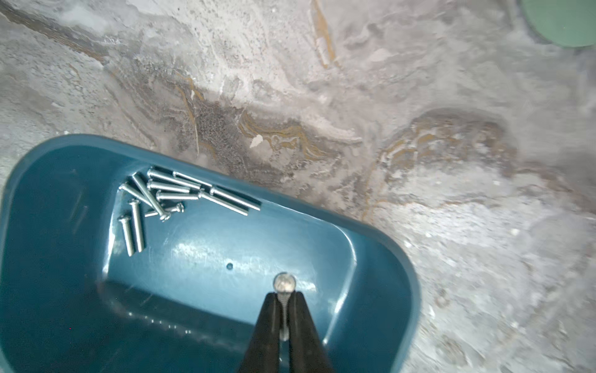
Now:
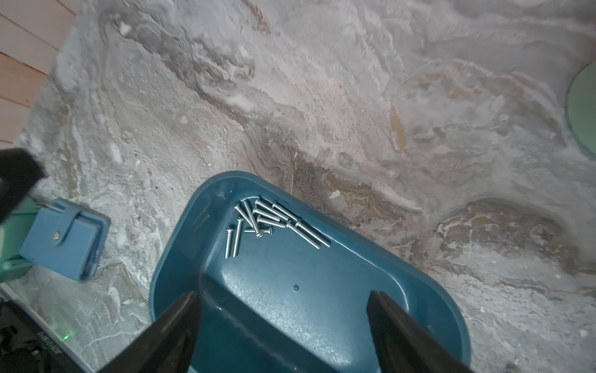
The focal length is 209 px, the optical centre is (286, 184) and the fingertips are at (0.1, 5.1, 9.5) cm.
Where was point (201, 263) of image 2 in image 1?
[96, 270]
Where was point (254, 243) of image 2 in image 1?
[165, 226]
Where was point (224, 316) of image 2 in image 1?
[148, 322]
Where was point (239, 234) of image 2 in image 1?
[138, 221]
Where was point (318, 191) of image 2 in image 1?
[234, 141]
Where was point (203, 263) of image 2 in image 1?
[99, 270]
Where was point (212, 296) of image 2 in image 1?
[125, 304]
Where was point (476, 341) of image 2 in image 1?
[423, 266]
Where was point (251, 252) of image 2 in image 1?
[164, 238]
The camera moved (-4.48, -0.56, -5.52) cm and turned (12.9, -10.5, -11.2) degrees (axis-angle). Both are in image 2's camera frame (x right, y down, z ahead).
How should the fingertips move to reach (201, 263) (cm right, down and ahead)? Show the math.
In image 1: (96, 270)
Lens distortion: small
Without the rotation = (96, 270) rotated by (-12.9, 10.5, 11.2) degrees = (127, 278)
Shift in x = 127 - 201 = -74 px
Pixels from centre = 127 - 286 = -159 px
Depth = (focal length × move right - pixels from centre × move ahead) / shift = (209 × (-4.48) - (-159) × (-5.52)) / (-74) = (-936.32 - 877.68) / (-74) = -1814 / (-74) = 24.5 cm
Right of the camera ≈ -10.0 cm
Down from the camera ≈ 8.7 cm
Offset = (right, down, depth) - fingertips = (-10.0, 8.7, 24.5) - (0.1, 5.1, 9.5) = (-10.1, 3.6, 15.0) cm
Between the fingers? no
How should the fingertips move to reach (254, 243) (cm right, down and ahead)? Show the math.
In image 1: (165, 226)
Lens distortion: small
Without the rotation = (165, 226) rotated by (-12.9, 10.5, 11.2) degrees = (196, 251)
Shift in x = 196 - 254 = -58 px
Pixels from centre = 196 - 286 = -90 px
Depth = (focal length × move right - pixels from centre × move ahead) / shift = (209 × (-4.48) - (-90) × (-5.52)) / (-58) = (-936.32 - 496.8) / (-58) = -1433.12 / (-58) = 24.7 cm
Right of the camera ≈ -3.7 cm
Down from the camera ≈ 6.5 cm
Offset = (right, down, depth) - fingertips = (-3.7, 6.5, 24.7) - (0.1, 5.1, 9.5) = (-3.8, 1.4, 15.2) cm
Between the fingers? no
